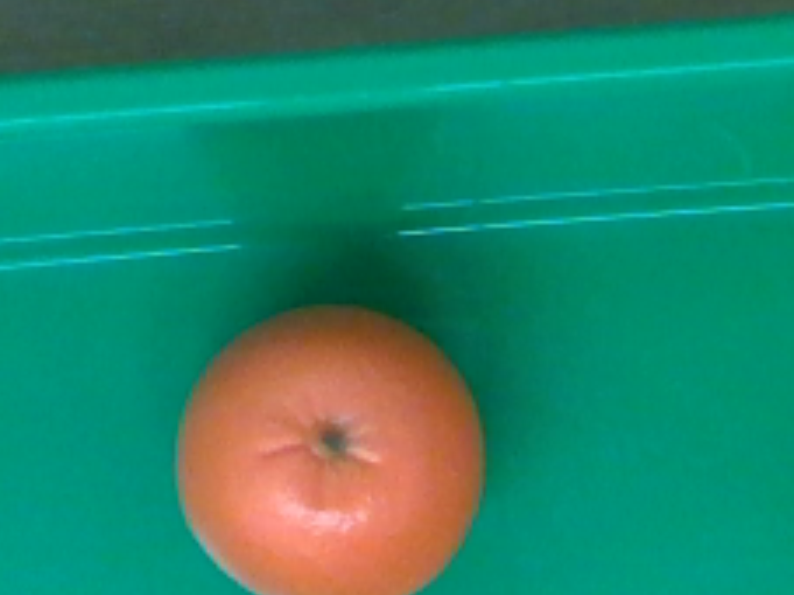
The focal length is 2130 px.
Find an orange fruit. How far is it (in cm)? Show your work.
Position in the image: (330, 432)
Edge pixels: (180, 458), (480, 458)
Size in pixels = 480 - 180 = 300 px
Physical size: about 6.8 cm
Depth = focal length * physical size / size in pixels = 2130 * 6.8 / 300 = 48.3 cm
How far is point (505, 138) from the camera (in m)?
0.466
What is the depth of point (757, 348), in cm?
54.0
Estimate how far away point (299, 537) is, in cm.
46.8
